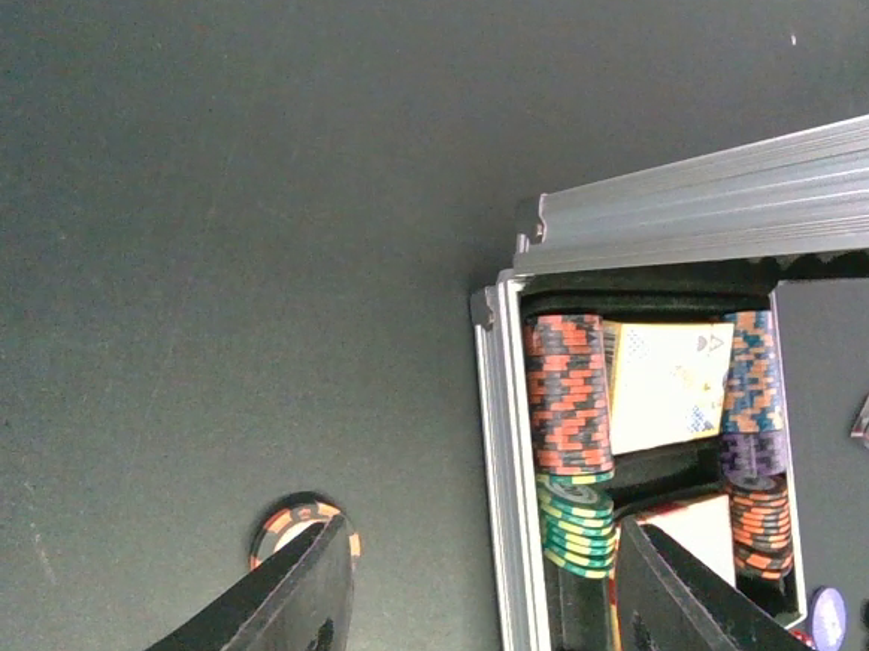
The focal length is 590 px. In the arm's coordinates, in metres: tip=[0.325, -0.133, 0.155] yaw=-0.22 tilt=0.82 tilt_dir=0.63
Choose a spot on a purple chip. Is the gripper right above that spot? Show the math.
Purple chip: at (827, 609)
Spot straight below the gripper: (255, 485)
Gap right in the image ≈ 0.410 m
Gap up in the image ≈ -0.108 m
Image right, in the arm's axes = (cos(yaw), sin(yaw)) = (cos(-0.22), sin(-0.22)) = (0.976, -0.218)
Image up, in the arm's axes = (-sin(yaw), cos(yaw)) = (0.218, 0.976)
Move = gap right · image right + gap up · image up = 0.410 · (0.976, -0.218) + (-0.108) · (0.218, 0.976) = (0.377, -0.195) m
Target = tip + move = (0.325, -0.133) + (0.377, -0.195) = (0.702, -0.328) m
Distance to move = √(0.377² + (-0.195)²) = 0.424 m
Lined up (within 0.02 m)? 0.424 ≥ 0.02, so no
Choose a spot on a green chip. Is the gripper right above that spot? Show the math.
Green chip: at (553, 556)
Spot straight below the gripper: (255, 485)
Gap right in the image ≈ 0.119 m
Gap up in the image ≈ -0.032 m
Image right, in the arm's axes = (cos(yaw), sin(yaw)) = (cos(-0.22), sin(-0.22)) = (0.976, -0.218)
Image up, in the arm's axes = (-sin(yaw), cos(yaw)) = (0.218, 0.976)
Move = gap right · image right + gap up · image up = 0.119 · (0.976, -0.218) + (-0.032) · (0.218, 0.976) = (0.109, -0.057) m
Target = tip + move = (0.325, -0.133) + (0.109, -0.057) = (0.434, -0.190) m
Distance to move = √(0.109² + (-0.057)²) = 0.123 m
Lined up (within 0.02 m)? 0.123 ≥ 0.02, so no
